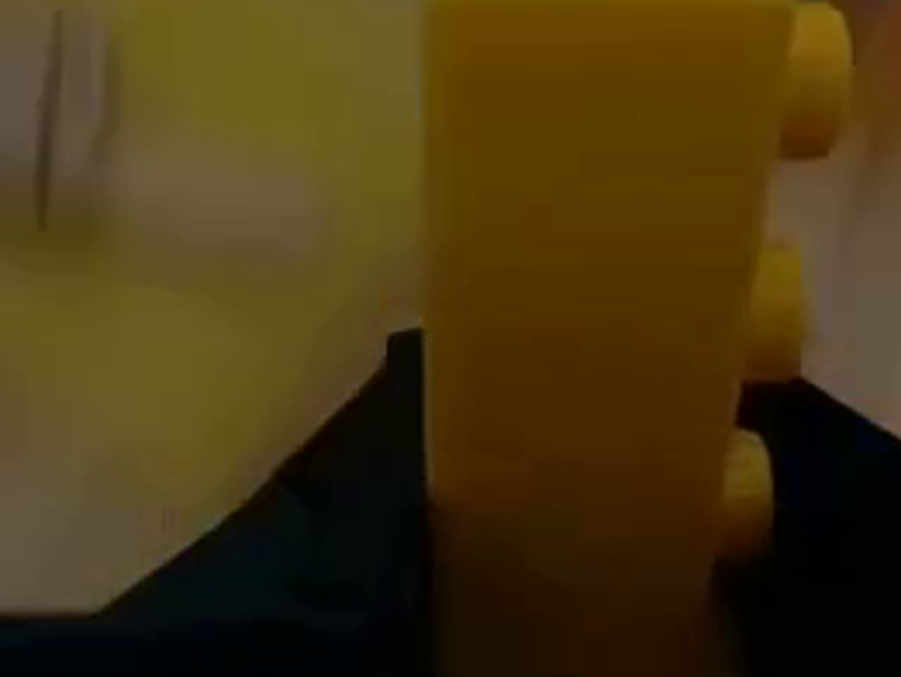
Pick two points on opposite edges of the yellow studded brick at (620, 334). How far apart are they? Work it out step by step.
Real span ~ 2.0 cm
Opposite edges: (426, 330), (744, 337)
Span in the image = sqrt((744 - 426)**2 + (337 - 330)**2) = 318 px
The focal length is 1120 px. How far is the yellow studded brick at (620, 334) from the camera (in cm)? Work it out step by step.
Depth = focal length * real span / span in the image = 1120 * 2.0 / 318 = 7.0 cm
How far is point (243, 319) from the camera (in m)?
0.368
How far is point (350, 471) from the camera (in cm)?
7.5
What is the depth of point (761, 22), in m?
0.062
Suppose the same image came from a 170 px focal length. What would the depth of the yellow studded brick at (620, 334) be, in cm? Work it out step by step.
Depth = focal length * real span / span in the image = 170 * 2.0 / 318 = 1.1 cm
